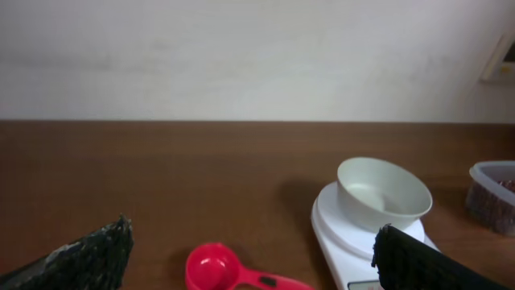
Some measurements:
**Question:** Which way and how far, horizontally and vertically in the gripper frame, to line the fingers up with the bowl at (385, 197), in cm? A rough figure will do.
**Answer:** right 19 centimeters, then down 17 centimeters

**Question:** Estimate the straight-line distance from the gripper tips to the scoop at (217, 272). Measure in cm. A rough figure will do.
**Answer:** approximately 23 centimeters

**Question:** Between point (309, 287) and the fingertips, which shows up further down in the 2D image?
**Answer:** point (309, 287)

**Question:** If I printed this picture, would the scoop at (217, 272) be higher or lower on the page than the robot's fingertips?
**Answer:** lower

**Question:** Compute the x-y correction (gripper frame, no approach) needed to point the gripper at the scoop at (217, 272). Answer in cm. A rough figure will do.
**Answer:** left 5 centimeters, then down 19 centimeters

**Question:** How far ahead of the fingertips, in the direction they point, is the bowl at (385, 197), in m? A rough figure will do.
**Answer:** approximately 0.24 meters

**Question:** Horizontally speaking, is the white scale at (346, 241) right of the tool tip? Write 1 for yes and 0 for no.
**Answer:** 1

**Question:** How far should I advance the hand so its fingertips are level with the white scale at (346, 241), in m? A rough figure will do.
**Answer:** approximately 0.17 meters

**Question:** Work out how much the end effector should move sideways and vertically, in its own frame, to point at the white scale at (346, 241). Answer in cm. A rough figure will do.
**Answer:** right 11 centimeters, then down 17 centimeters

